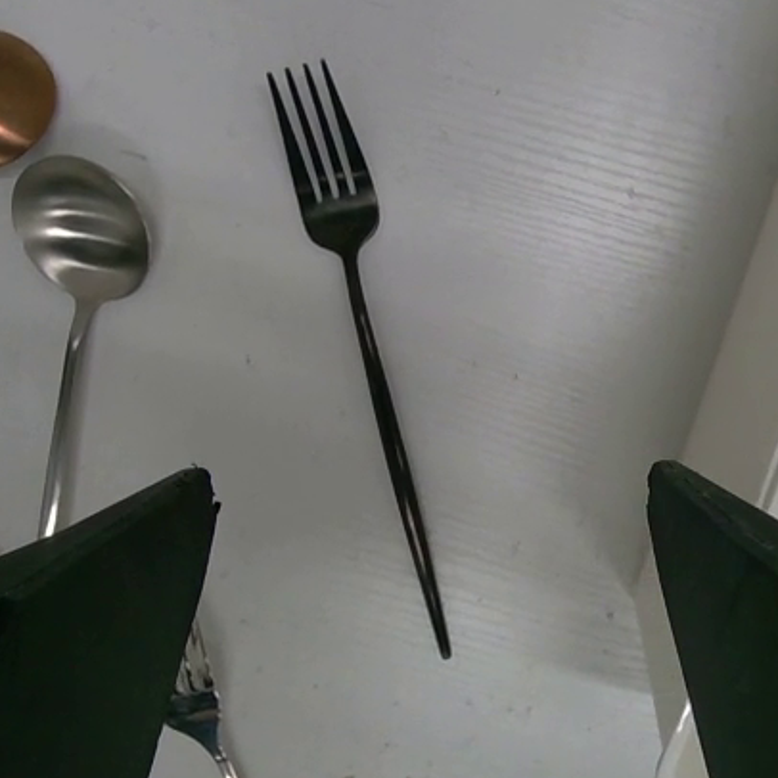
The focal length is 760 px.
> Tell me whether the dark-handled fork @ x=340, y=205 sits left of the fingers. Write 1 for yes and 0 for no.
1
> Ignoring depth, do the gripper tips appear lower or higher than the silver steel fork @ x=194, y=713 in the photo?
higher
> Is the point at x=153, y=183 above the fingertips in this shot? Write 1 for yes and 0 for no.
1
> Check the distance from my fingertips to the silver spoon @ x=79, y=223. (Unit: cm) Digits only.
16.9
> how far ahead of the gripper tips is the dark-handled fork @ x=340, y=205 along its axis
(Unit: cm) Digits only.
13.2
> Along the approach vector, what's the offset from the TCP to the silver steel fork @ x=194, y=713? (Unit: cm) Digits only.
0.7
